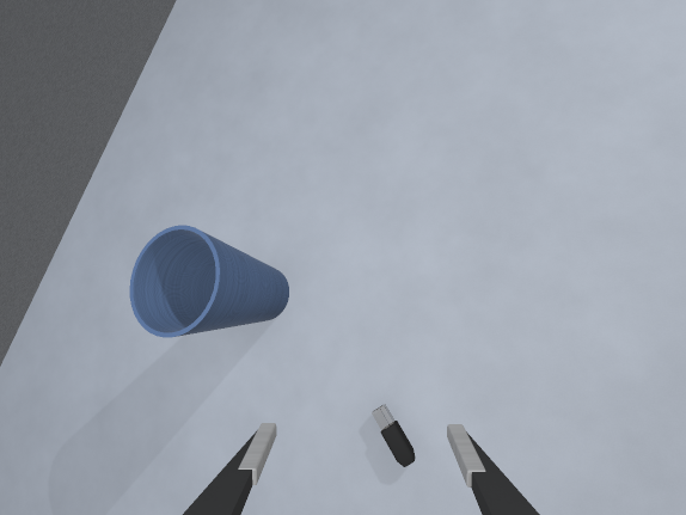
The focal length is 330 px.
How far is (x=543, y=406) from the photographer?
22.7 cm

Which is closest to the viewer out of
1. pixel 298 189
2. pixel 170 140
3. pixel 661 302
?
pixel 661 302

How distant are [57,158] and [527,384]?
2.55 metres

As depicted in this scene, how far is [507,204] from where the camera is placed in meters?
0.26

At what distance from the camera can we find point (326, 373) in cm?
28.6

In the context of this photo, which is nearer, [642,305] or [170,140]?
[642,305]

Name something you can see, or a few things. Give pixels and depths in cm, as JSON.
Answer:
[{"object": "cup", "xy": [189, 280], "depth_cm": 27.3}, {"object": "plug", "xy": [394, 436], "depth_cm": 24.5}]

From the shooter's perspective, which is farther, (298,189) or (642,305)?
(298,189)

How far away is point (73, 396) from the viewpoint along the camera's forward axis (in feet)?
1.26

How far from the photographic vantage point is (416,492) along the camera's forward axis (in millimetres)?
244

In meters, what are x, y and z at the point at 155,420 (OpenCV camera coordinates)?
(-0.188, 0.165, 0.339)

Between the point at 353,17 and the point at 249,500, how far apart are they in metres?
0.48

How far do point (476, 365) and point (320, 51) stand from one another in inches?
13.67

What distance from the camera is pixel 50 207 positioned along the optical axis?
6.216 feet

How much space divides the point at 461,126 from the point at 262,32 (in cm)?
26.8

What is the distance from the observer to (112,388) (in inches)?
14.39

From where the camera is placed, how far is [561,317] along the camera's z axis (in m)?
0.23

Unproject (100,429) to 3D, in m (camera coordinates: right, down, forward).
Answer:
(-0.258, 0.185, 0.360)
